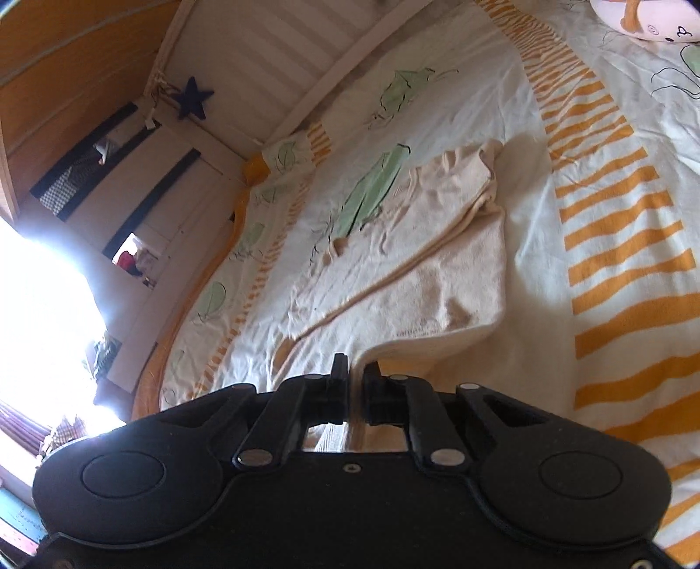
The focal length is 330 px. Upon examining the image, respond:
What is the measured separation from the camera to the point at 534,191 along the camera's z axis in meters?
0.258

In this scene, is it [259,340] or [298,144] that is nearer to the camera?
[259,340]

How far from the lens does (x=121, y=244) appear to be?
104.4 cm

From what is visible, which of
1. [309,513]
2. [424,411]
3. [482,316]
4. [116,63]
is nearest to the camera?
[309,513]

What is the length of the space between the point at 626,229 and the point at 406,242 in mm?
240

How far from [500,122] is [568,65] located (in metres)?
0.154

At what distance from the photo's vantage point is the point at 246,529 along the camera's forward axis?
0.038 meters

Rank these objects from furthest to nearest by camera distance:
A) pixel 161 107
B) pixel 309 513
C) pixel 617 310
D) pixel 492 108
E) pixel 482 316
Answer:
pixel 161 107
pixel 492 108
pixel 482 316
pixel 617 310
pixel 309 513

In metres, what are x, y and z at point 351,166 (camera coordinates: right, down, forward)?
(-0.007, -0.323, 0.833)

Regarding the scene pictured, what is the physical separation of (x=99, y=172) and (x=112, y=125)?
0.282m

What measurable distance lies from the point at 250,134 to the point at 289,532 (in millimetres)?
1671

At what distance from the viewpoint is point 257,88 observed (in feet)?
4.013

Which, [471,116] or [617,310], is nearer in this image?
[617,310]

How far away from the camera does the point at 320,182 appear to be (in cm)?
98.4

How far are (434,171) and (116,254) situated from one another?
119.4 cm

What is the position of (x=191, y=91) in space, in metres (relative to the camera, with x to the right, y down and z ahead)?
(-0.784, -0.947, 1.227)

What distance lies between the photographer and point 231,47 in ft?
3.466

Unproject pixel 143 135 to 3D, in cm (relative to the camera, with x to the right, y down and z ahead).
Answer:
(-100.7, -72.9, 120.0)

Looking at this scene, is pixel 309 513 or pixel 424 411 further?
pixel 424 411

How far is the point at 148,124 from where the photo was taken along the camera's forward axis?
3.964 feet

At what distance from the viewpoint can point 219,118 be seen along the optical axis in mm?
1372

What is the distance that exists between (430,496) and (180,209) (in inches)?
58.93

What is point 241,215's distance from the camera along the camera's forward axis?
1.305 metres
